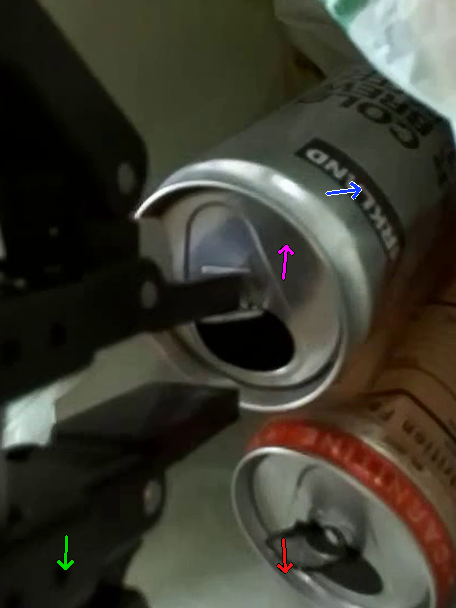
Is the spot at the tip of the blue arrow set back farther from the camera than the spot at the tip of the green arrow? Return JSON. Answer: {"answer": true}
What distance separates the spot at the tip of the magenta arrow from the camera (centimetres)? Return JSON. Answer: {"answer_cm": 16.7}
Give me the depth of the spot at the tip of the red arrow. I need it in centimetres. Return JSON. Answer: {"answer_cm": 20.5}
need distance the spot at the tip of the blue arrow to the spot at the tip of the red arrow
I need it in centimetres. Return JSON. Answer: {"answer_cm": 9.8}
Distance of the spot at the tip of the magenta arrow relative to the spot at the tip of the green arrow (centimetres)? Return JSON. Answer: {"answer_cm": 8.3}
